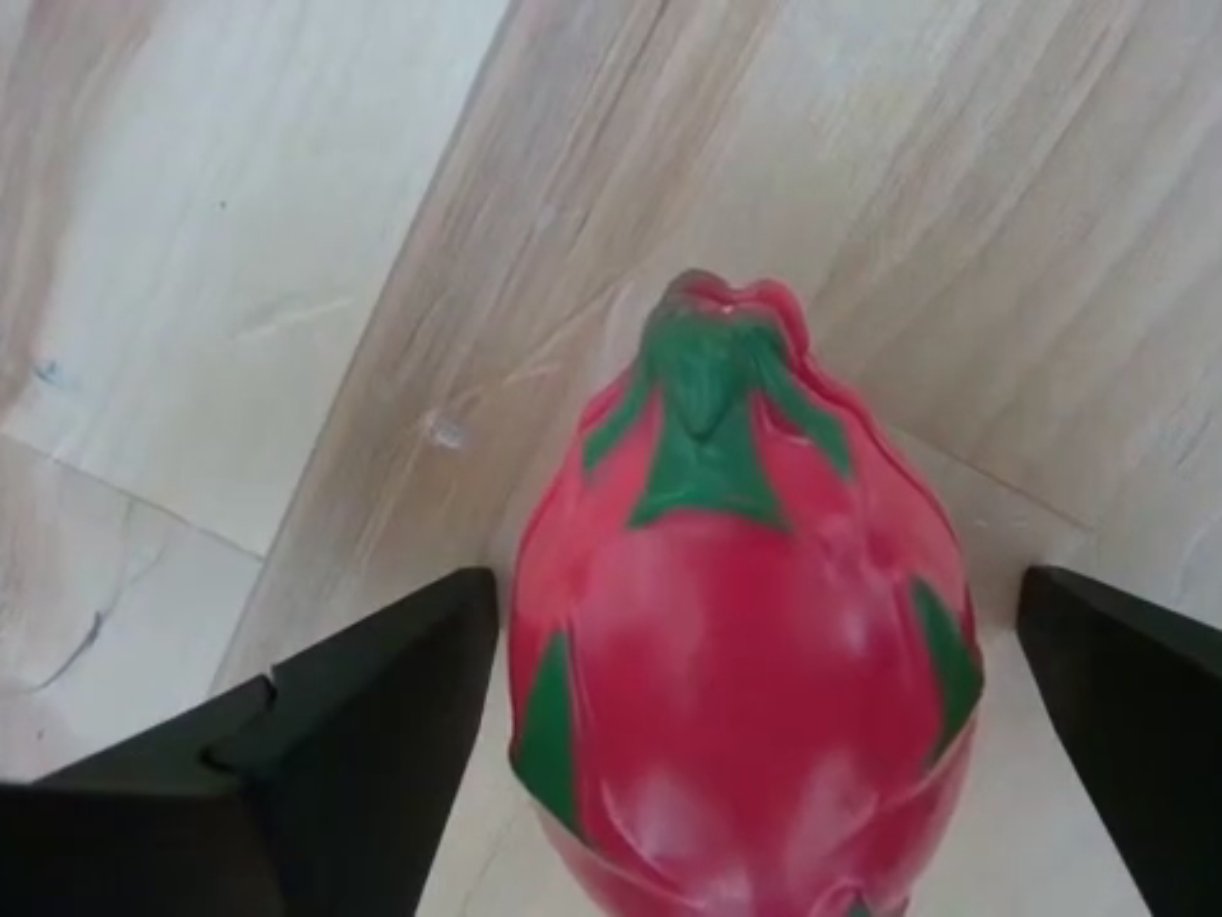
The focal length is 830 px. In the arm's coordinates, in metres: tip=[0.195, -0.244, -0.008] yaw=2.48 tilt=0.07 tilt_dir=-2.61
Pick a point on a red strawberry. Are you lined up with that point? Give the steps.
Red strawberry: at (739, 635)
Spot straight below the gripper: (768, 610)
Gap right in the picture ≈ -0.007 m
Gap up in the picture ≈ 0.019 m (measured parallel to the ground, though from here the point appears below the landing spot)
Picture right, in the arm's axes = (cos(yaw), sin(yaw)) = (cos(2.48), sin(2.48)) = (-0.789, 0.614)
Picture up, in the arm's axes = (-sin(yaw), cos(yaw)) = (-0.614, -0.789)
Move = gap right × picture right + gap up × picture up = -0.007 × (-0.789, 0.614) + 0.019 × (-0.614, -0.789) = (-0.006, -0.019) m
Target = tip + move = (0.195, -0.244) + (-0.006, -0.019) = (0.189, -0.263) m
Distance to move = √((-0.006)² + (-0.019)²) = 0.01992 m
Lined up (within 0.02 m)? 0.01992 < 0.02, so yes
